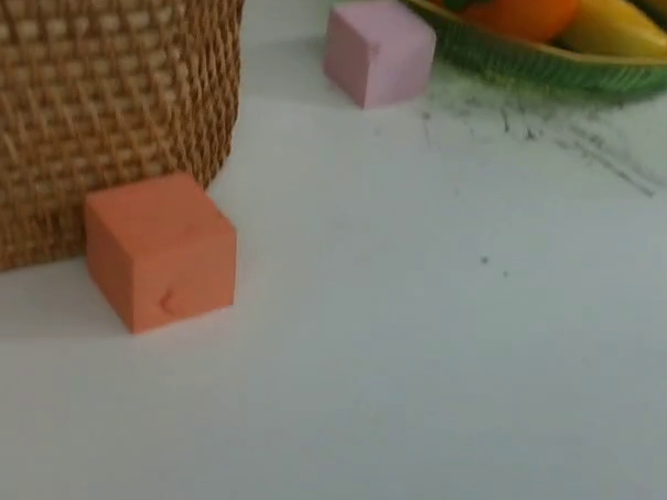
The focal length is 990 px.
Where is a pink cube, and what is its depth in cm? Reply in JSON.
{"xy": [377, 64], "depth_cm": 43.3}
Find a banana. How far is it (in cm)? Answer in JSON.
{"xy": [613, 29], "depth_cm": 47.3}
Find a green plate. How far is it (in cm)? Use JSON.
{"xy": [505, 58], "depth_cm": 46.1}
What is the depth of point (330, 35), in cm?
45.0
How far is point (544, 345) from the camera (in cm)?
36.6
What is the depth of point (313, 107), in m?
0.442
